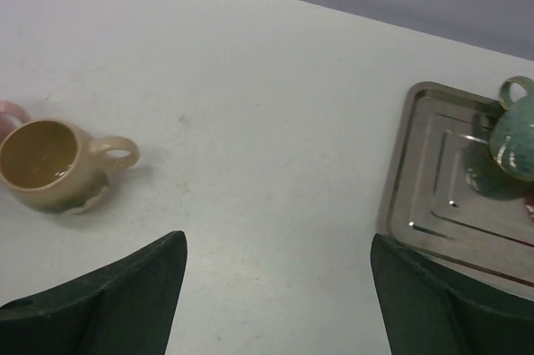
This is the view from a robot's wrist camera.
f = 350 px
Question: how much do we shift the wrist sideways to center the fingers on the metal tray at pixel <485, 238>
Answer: 252 mm to the right.

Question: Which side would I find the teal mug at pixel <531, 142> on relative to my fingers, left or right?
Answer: Right.

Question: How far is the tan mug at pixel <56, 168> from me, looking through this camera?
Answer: About 424 mm.

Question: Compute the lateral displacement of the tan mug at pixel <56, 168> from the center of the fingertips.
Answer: 274 mm to the left.

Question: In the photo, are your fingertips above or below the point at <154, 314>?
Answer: Above.

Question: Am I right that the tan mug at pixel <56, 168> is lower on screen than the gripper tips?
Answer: No.

